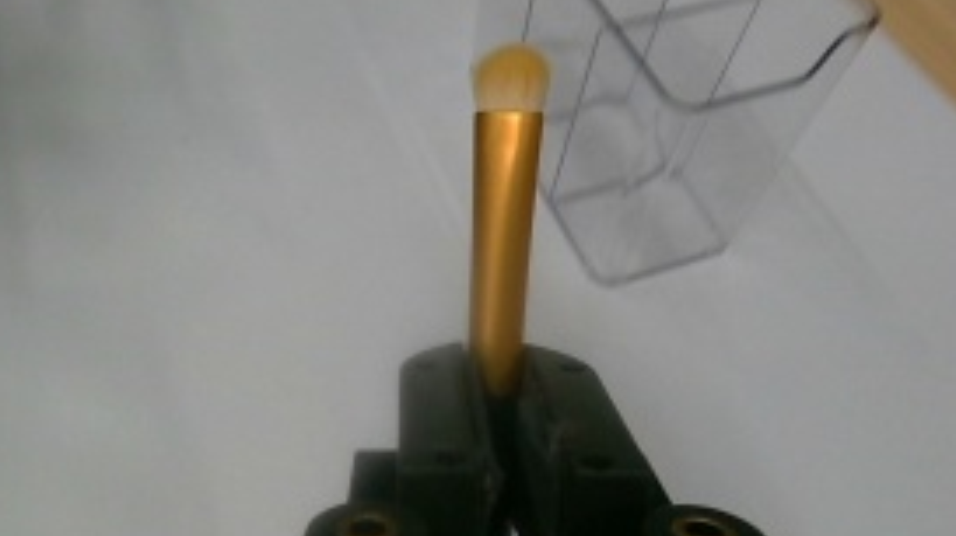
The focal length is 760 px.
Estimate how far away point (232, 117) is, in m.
0.313
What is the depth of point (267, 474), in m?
0.241
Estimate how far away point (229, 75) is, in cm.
32.5
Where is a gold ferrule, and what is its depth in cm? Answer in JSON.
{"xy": [506, 131], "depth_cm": 8.0}
